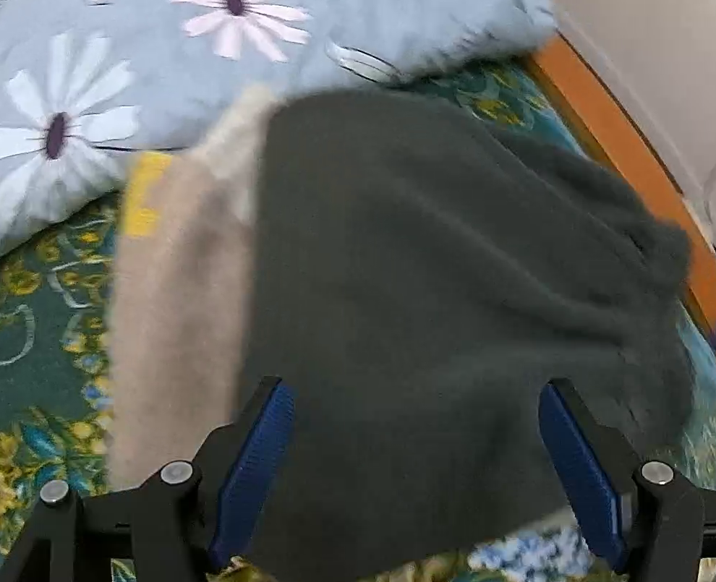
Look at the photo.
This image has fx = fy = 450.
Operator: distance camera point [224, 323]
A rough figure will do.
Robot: 8 inches
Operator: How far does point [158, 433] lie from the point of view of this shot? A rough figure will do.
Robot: 7 inches
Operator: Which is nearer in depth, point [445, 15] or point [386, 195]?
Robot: Point [386, 195]
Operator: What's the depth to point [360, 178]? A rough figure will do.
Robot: 7 inches
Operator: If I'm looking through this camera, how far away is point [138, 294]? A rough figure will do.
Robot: 7 inches
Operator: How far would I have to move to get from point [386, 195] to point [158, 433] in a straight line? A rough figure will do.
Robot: 6 inches
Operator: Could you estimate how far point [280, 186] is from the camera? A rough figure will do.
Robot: 7 inches
